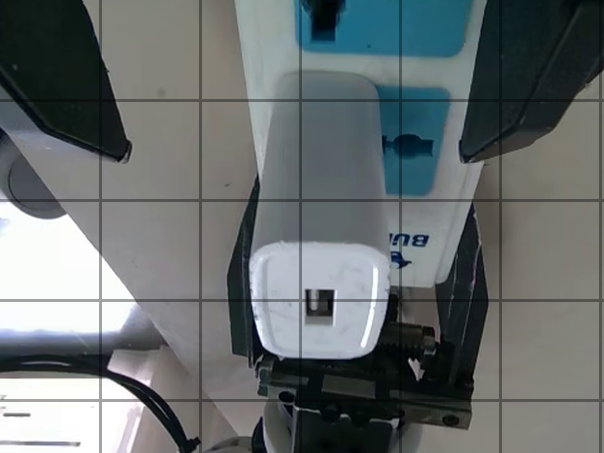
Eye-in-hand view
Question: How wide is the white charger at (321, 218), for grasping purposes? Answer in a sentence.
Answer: The white charger at (321, 218) is approximately 2.4 cm in width.

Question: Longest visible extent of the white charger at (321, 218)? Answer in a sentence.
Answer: In the real world, the longest dimension of the white charger at (321, 218) is about 6.3 cm.

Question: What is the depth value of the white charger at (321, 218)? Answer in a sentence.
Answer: In camera coordinates, the white charger at (321, 218) has a depth of 8.7 cm.

